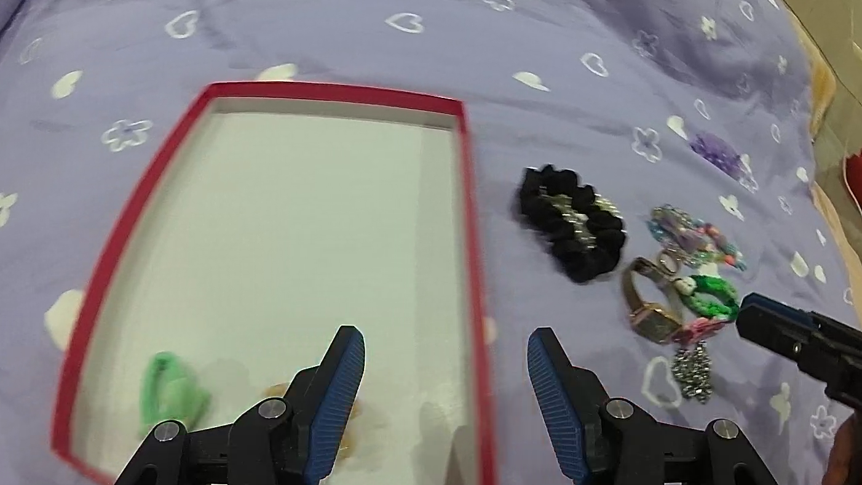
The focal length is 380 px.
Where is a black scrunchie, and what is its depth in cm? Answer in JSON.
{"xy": [571, 221], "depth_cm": 24.4}
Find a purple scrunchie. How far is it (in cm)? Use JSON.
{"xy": [715, 151], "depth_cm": 38.4}
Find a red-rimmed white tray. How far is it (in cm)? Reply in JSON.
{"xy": [469, 229], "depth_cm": 21.5}
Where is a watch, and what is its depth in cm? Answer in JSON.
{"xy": [647, 308], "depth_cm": 22.1}
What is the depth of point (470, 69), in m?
0.338
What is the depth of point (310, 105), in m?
0.275
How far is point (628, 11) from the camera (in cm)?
43.4
